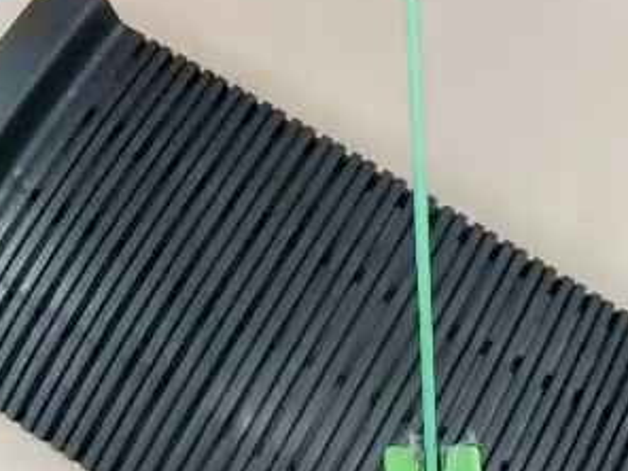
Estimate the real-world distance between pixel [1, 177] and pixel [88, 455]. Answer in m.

0.126 m

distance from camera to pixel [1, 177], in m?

0.325 m

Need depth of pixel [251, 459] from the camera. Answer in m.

0.308 m

